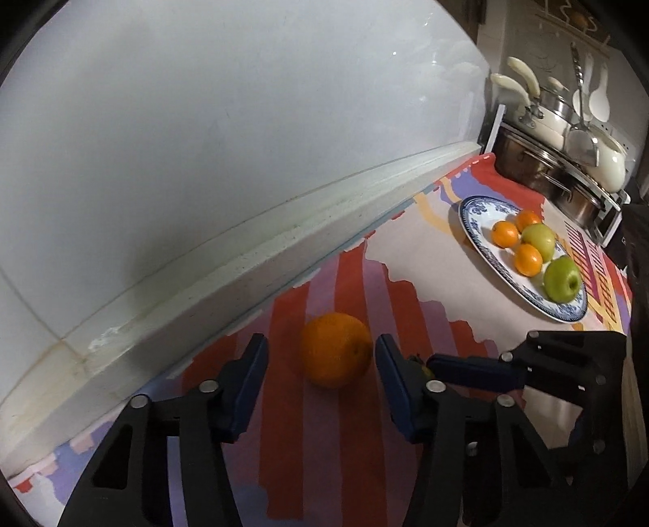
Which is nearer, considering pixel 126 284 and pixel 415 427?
pixel 415 427

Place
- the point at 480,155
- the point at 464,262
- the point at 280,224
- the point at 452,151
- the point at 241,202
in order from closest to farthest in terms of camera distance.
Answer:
the point at 241,202, the point at 280,224, the point at 464,262, the point at 452,151, the point at 480,155

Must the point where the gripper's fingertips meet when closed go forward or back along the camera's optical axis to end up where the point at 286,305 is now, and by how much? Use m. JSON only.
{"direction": "forward", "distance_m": 0.027}

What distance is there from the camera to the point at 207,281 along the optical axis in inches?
4.85

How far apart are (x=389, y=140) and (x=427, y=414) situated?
0.207m

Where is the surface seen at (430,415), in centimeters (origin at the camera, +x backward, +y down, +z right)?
(-6.6, 4.6, 3.5)

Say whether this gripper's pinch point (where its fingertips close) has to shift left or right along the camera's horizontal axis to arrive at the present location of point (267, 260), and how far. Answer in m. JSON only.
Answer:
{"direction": "left", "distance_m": 0.031}

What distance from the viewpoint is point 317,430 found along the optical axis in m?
0.114

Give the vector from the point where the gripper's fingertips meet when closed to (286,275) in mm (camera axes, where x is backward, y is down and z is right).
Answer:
(-32, -35, -23)

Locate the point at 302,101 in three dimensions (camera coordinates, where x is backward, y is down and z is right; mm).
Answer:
(-108, -91, -10)

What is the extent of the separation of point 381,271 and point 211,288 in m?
0.128

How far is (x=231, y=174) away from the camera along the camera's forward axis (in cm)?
10.7

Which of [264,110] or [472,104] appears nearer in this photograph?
[264,110]

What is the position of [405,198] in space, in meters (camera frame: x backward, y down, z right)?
(-0.241, -0.080, 0.087)

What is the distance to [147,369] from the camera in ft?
0.347

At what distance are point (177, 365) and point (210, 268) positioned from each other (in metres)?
0.060

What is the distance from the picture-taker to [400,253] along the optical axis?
0.683ft

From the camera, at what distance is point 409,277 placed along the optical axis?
19.4cm

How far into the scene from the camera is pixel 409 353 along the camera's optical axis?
0.486ft

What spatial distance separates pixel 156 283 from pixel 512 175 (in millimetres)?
647

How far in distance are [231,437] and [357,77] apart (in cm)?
19.1

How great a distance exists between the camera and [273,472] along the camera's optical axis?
0.096 metres

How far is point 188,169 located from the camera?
8.9 centimetres

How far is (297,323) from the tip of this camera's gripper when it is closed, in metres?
0.029

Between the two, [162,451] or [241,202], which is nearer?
[162,451]

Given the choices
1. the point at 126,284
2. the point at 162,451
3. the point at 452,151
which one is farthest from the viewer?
the point at 452,151

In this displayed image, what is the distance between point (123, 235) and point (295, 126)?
0.100 m
